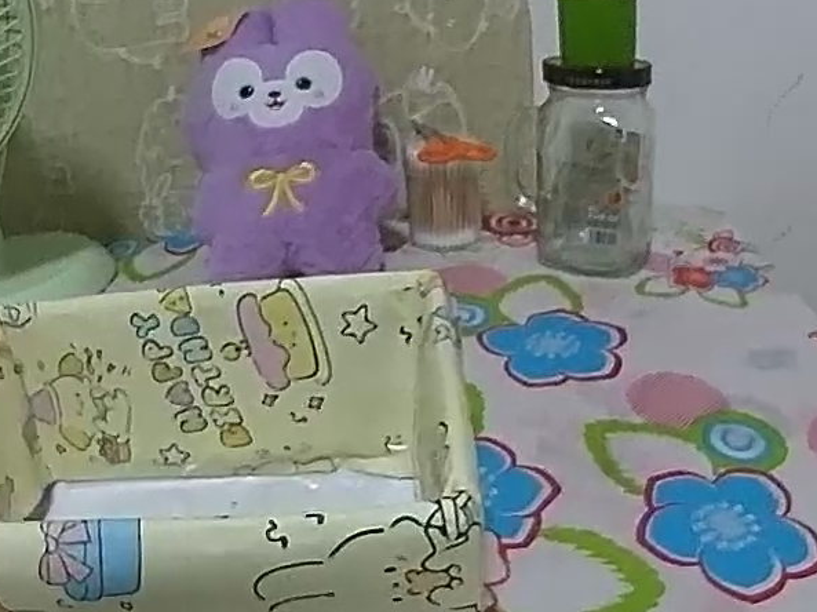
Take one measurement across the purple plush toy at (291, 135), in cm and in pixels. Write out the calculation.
Real size ≈ 12.9 cm
Edge pixels: (191, 146), (377, 127)
Size in pixels = √((377 - 191)² + (146 - 127)²) = 187 px
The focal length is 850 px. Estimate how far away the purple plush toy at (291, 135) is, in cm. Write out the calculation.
Distance from the camera = focal length · real size / size in pixels = 850 · 12.9 / 187 = 58.6 cm
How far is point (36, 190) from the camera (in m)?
0.68
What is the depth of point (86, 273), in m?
0.60
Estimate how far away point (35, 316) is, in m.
0.33
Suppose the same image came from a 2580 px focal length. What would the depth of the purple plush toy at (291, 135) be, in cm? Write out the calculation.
Distance from the camera = focal length · real size / size in pixels = 2580 · 12.9 / 187 = 178.0 cm
